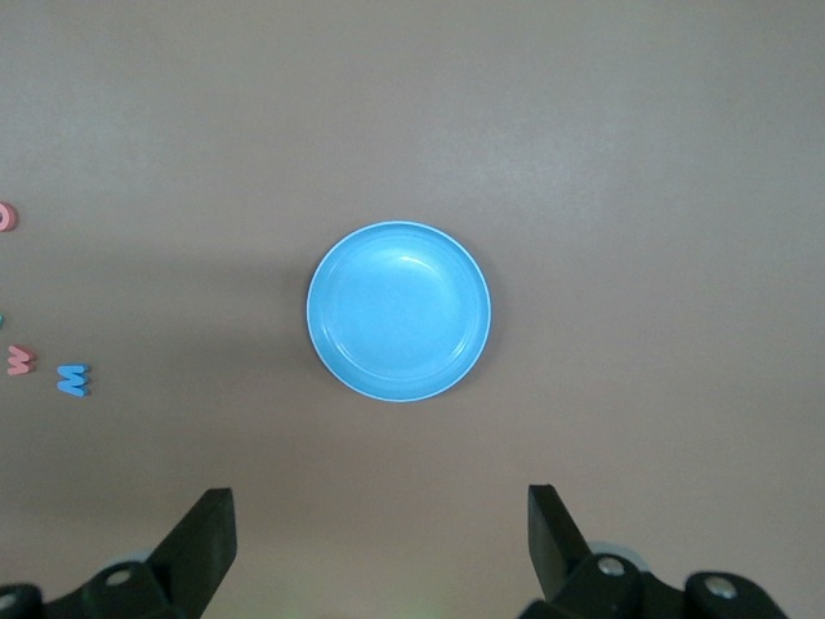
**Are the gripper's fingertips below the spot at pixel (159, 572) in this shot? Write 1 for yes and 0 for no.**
0

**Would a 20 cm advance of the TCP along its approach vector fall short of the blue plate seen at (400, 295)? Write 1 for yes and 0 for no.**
1

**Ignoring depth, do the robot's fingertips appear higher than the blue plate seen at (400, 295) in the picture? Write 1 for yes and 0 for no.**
0

